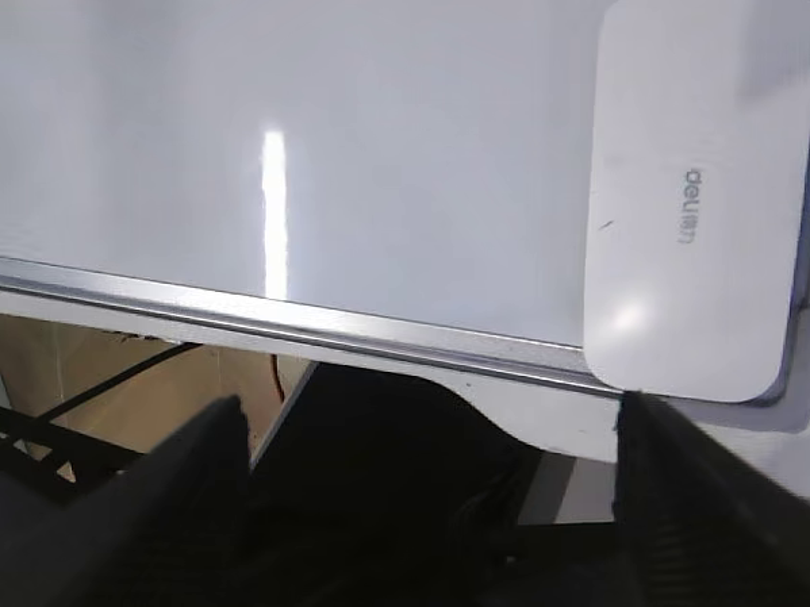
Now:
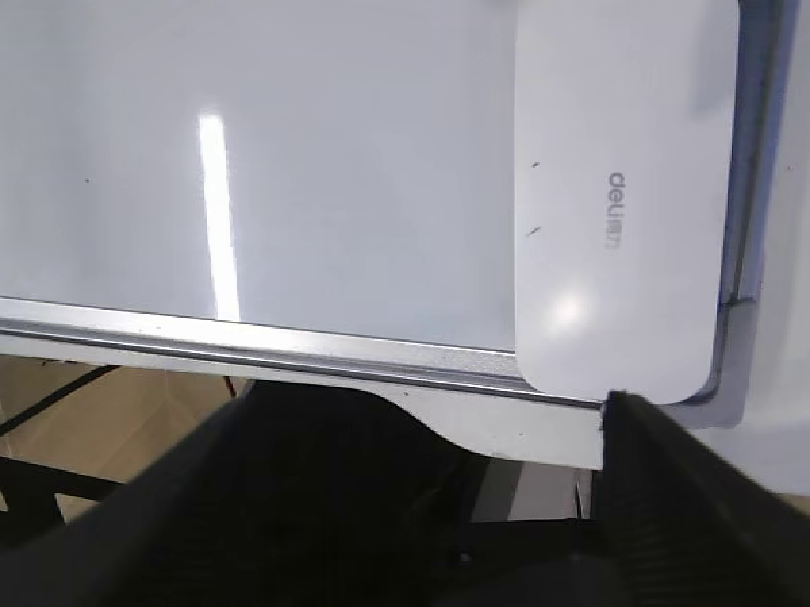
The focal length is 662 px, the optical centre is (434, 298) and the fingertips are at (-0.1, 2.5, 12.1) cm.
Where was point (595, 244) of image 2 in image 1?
[667, 240]
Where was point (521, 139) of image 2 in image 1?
[599, 133]
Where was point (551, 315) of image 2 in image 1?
[617, 312]
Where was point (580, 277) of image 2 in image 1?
[650, 274]
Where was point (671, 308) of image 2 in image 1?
[741, 307]
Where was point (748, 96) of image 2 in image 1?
out of view
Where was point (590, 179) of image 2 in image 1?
[666, 175]
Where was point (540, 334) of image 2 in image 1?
[608, 331]
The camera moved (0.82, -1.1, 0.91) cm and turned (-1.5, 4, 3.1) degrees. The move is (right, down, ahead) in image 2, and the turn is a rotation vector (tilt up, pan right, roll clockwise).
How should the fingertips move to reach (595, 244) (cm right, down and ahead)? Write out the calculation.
Match in image 1: (667, 240)
Lens distortion: small
Corrected for the turn = (667, 240) rotated by (1.5, -4, -3.1) degrees = (613, 213)
Shift in y = 213 − 244 = -31 px
Pixels from centre = 213 − 298 = -85 px
Depth = (focal length × move down − pixels from centre × move ahead) ÷ shift = (662 × (-1.1) − (-85) × 0.91) ÷ (-31) = (-728.2 − (-77.35)) ÷ (-31) = -650.85 ÷ (-31) = 21.0 cm
Right of the camera = (x − centre x) × depth ÷ focal length = (595 − 434) × 21.0 ÷ 662 = 5.1 cm
Down from the camera = (y − centre y) × depth ÷ focal length = (244 − 298) × 21.0 ÷ 662 = -1.7 cm
Offset = (right, down, depth) − fingertips = (5.1, -1.7, 21.0) − (-0.1, 2.5, 12.1) = (5.2, -4.2, 8.9) cm
Between the fingers? no
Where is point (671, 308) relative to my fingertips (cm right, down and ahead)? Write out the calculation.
Match in image 1: (741, 307)
Lens distortion: small
Corrected for the turn = (741, 307) rotated by (1.5, -4, -3.1) degrees = (686, 275)
Shift in y = 275 − 308 = -33 px
Pixels from centre = 275 − 298 = -23 px
Depth = (focal length × move down − pixels from centre × move ahead) ÷ shift = (662 × (-1.1) − (-23) × 0.91) ÷ (-33) = (-728.2 − (-20.93)) ÷ (-33) = -707.27 ÷ (-33) = 21.4 cm
Right of the camera = (x − centre x) × depth ÷ focal length = (671 − 434) × 21.4 ÷ 662 = 7.7 cm
Down from the camera = (y − centre y) × depth ÷ focal length = (308 − 298) × 21.4 ÷ 662 = 0.3 cm
Offset = (right, down, depth) − fingertips = (7.7, 0.3, 21.4) − (-0.1, 2.5, 12.1) = (7.8, -2.2, 9.3) cm
Between the fingers? no
